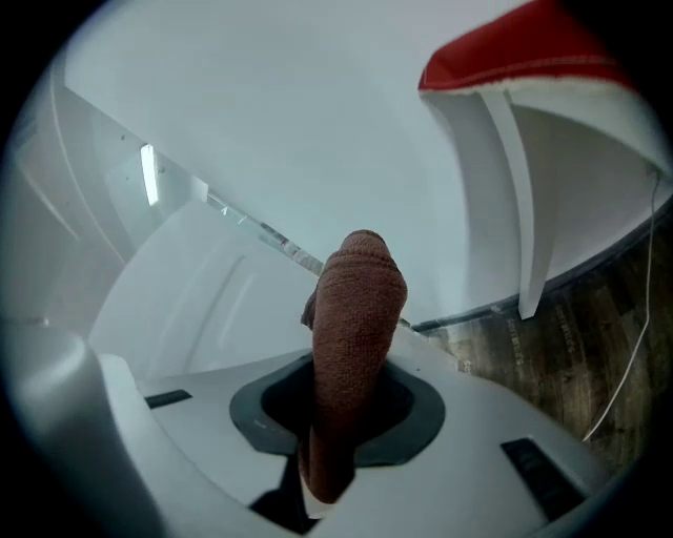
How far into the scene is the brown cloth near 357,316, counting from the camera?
7.1 centimeters
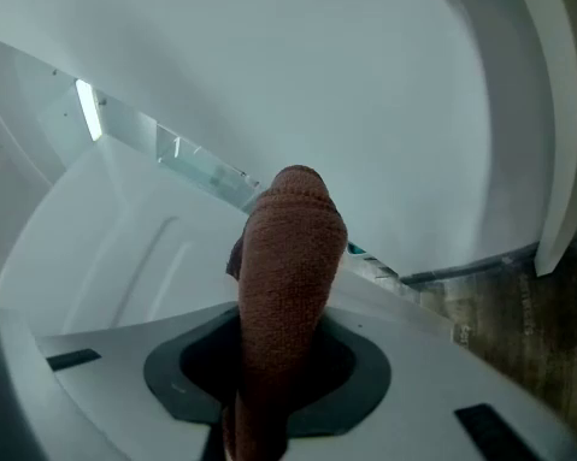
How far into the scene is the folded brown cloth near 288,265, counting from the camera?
7.6 centimeters
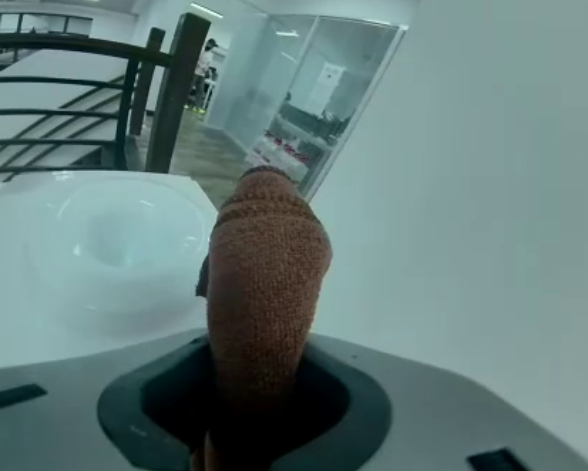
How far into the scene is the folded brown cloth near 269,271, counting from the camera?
7.6 centimeters
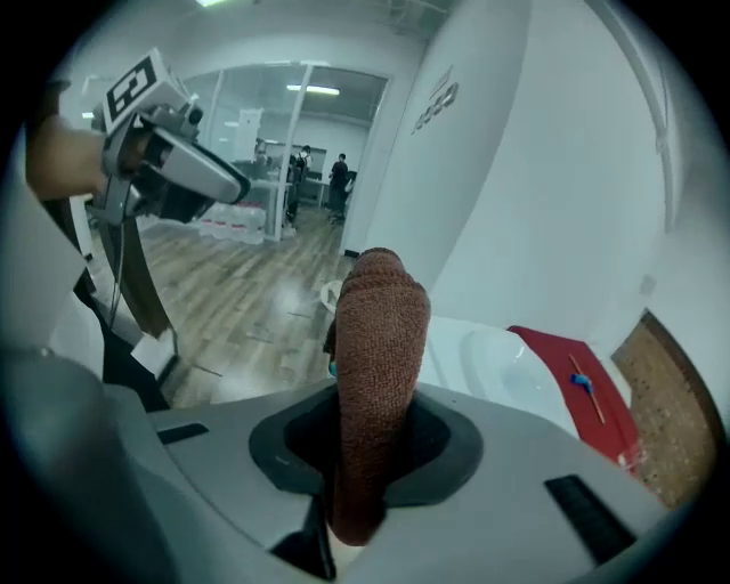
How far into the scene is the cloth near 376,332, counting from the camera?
7.5 centimeters
